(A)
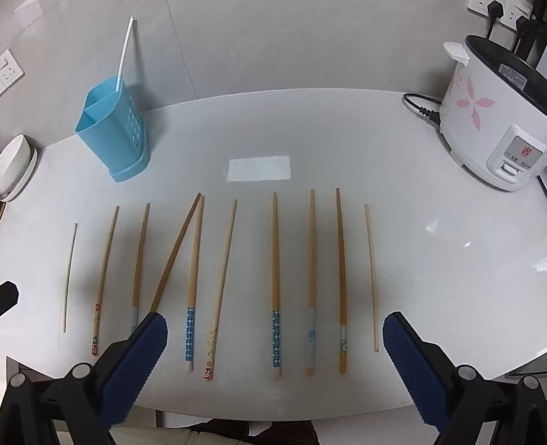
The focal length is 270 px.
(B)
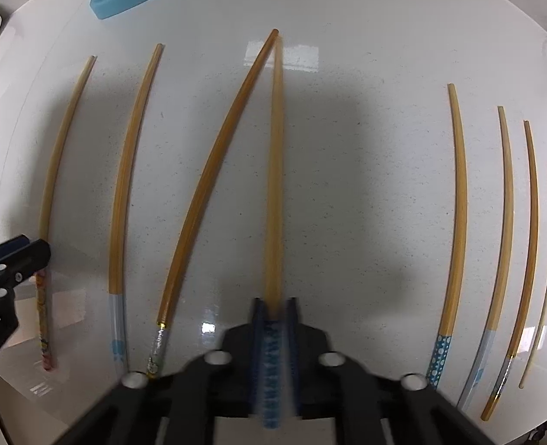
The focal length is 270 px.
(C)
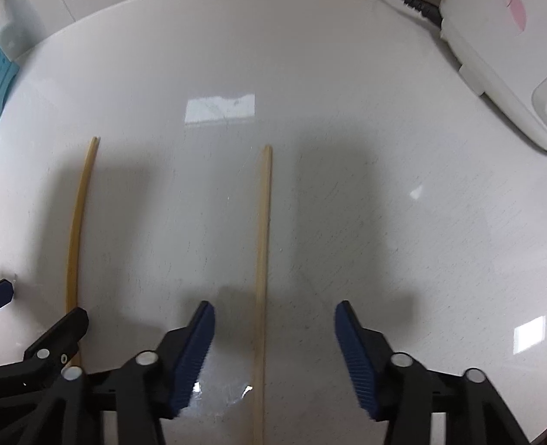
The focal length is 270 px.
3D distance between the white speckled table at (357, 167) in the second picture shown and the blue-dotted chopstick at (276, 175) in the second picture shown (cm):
3.9
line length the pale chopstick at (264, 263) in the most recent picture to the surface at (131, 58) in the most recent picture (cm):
22.2
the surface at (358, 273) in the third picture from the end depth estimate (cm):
31.3
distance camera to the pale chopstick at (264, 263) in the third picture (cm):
13.9
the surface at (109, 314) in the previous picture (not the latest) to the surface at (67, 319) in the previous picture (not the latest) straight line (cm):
3.8
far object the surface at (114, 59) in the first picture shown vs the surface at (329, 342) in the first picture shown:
surface at (114, 59) in the first picture shown
